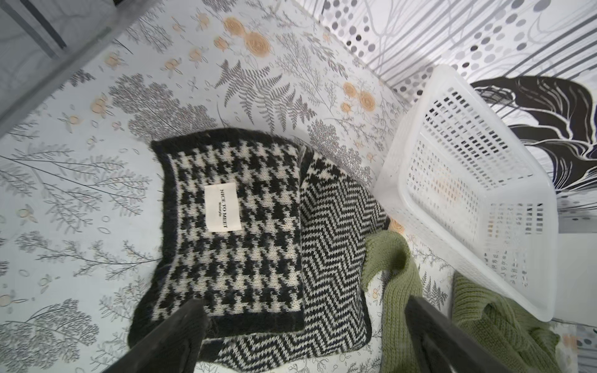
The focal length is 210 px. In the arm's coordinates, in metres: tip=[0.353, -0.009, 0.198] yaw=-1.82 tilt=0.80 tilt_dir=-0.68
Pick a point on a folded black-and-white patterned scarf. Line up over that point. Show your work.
Folded black-and-white patterned scarf: pixel (258, 258)
Where the gripper would land: (251, 272)
Offset right in the picture ≈ 0.007 m
Offset up in the picture ≈ 0.013 m
Picture right, in the arm's axes = (cos(yaw), sin(yaw)) = (cos(-1.82), sin(-1.82)) = (-0.247, -0.969)
Picture up, in the arm's axes = (-sin(yaw), cos(yaw)) = (0.969, -0.247)
Move = offset right × picture right + offset up × picture up = 0.007 × (-0.247, -0.969) + 0.013 × (0.969, -0.247) = (0.011, -0.010) m
New position = tip + move = (0.353, -0.009) + (0.011, -0.010) = (0.364, -0.019) m
Length of the move = √(0.011² + (-0.010)²) = 0.015 m
Lined up to begin with (within 0.02 m)? 0.015 < 0.02, so yes
